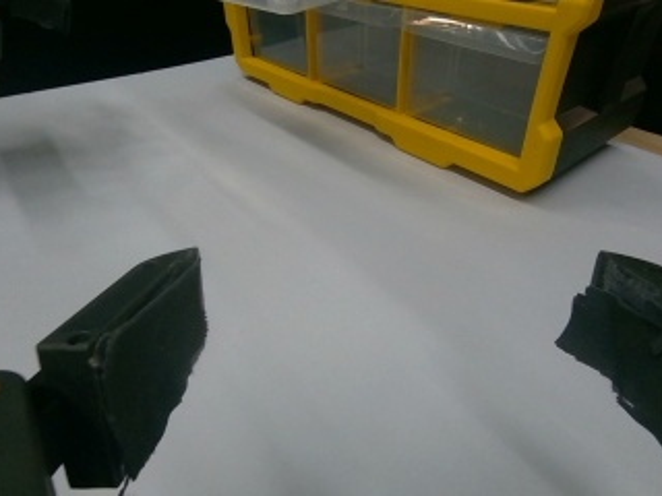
Would you say the spot at (526, 373) is behind the spot at (46, 271), depth-wise, from the camera's view?
Nope.
Find the depth of the spot at (162, 457). I need it in cm. Round it.
18cm.
dist the spot at (319, 205) to the spot at (435, 263)? I need it in cm. Round it.
10cm.
The spot at (46, 271) is how far from the spot at (100, 265)? I need it in cm. Round it.
3cm.
Can you tell how far the spot at (319, 205) is from the camera? I need it in cm. Round it.
31cm.
Which lies at a shorter distance from the camera: the spot at (27, 100) or the spot at (435, 263)?
The spot at (435, 263).
distance from camera to the spot at (100, 265)? I need it in cm. Round it.
27cm.
